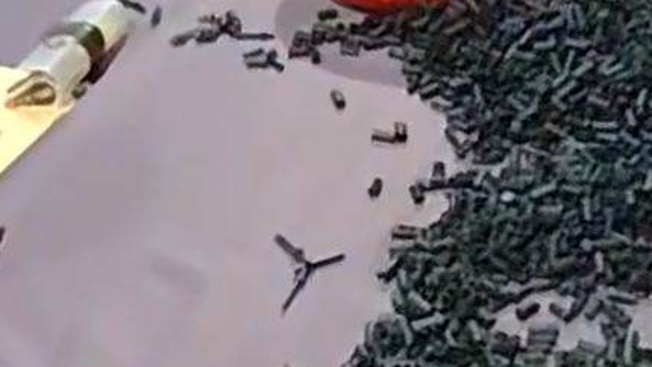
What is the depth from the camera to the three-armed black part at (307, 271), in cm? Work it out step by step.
Edges: (282, 234), (282, 313)
Physical size across the line of sight ≈ 5.1 cm
Apparent size = 313 - 234 = 79 px
Focal length ≈ 1010 px
Depth = focal length * physical size / apparent size = 1010 * 5.1 / 79 = 65.2 cm
